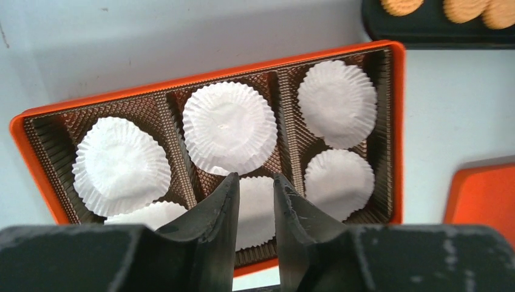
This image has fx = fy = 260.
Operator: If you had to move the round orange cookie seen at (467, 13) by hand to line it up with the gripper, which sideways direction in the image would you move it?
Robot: left
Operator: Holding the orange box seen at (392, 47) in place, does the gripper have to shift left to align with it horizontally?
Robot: no
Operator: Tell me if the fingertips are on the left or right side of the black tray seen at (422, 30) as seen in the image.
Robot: left
